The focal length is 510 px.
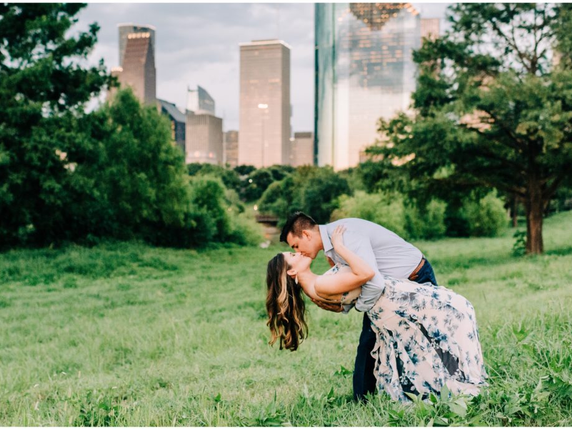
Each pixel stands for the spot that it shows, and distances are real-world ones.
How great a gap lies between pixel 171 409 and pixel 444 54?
18.7 metres

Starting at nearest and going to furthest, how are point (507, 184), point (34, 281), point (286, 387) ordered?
point (286, 387) < point (34, 281) < point (507, 184)

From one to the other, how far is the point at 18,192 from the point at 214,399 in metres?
19.7

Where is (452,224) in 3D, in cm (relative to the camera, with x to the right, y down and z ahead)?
(1499, 93, 4603)

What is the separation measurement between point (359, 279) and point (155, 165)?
102ft

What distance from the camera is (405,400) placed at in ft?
12.5

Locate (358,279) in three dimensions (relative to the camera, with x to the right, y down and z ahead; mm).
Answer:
(485, 433, 3421)

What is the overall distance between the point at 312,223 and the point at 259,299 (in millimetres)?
8504

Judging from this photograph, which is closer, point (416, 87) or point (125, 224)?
point (416, 87)

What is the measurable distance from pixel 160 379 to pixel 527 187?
58.4 ft

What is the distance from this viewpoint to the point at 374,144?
20.8 m

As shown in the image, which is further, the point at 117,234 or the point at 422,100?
the point at 117,234

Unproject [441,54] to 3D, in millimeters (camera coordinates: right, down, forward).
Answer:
(5988, -6171, 19794)

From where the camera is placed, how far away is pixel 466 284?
1284 cm

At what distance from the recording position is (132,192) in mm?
31556

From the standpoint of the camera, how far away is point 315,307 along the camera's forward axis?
9.91 m

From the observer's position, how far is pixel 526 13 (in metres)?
18.8

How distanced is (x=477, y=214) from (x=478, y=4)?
2754 cm

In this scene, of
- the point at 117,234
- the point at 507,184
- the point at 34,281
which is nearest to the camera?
the point at 34,281

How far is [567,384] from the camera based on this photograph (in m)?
3.55

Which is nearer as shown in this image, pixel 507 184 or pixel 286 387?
pixel 286 387

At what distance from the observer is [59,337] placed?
9222mm

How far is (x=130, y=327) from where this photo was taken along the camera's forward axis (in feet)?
30.9
